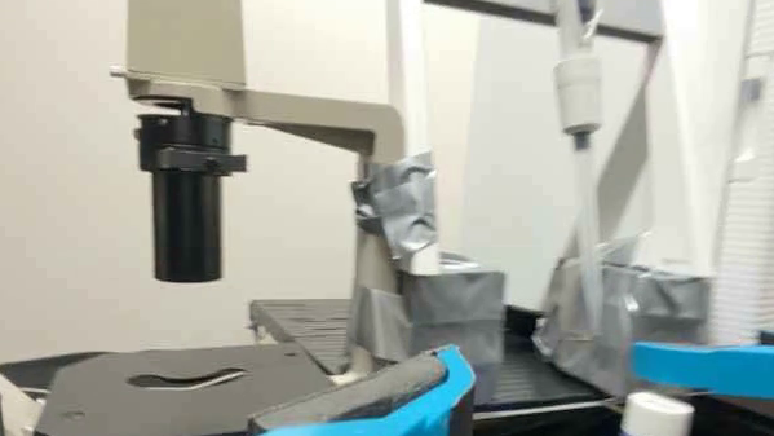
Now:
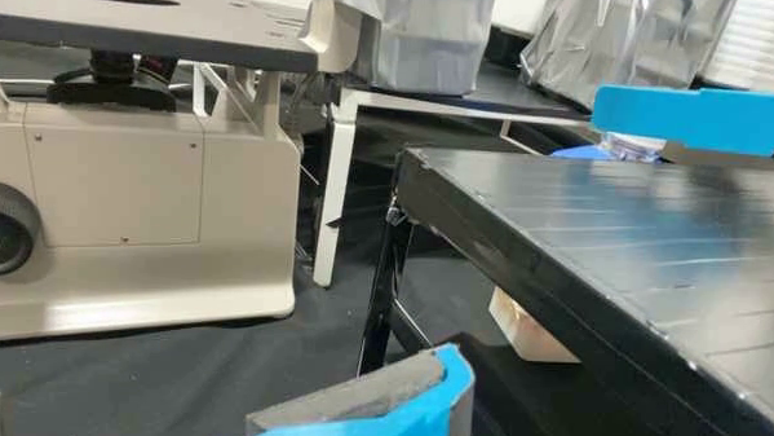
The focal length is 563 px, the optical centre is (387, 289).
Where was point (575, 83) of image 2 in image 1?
[588, 369]
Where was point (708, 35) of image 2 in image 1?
[697, 318]
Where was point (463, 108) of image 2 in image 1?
[491, 412]
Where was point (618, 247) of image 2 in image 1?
out of view
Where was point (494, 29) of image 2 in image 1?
[507, 307]
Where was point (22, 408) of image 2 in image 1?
out of view
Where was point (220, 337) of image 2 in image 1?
out of view
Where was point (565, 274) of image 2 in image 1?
out of view
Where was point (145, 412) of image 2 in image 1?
out of view
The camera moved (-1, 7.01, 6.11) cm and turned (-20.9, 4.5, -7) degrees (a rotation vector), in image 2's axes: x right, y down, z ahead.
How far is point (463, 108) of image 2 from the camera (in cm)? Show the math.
In image 1: (491, 412)
Lens distortion: small
Without the rotation = (491, 412) rotated by (20.9, -4.5, 7) degrees = (441, 213)
Disparity in y = 213 − 108 = 105 px
Pixels from centre = 213 − 289 = -76 px
Depth = (focal length × move down − pixels from centre × move ahead) / disparity = (563 × 7.01 − (-76) × 6.11) / 105 = (3946.63 − (-464.36)) / 105 = 4410.99 / 105 = 42.0 cm
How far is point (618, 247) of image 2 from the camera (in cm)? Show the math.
In image 1: out of view, so can't triangulate
Estimated depth ≈ 21.3 cm
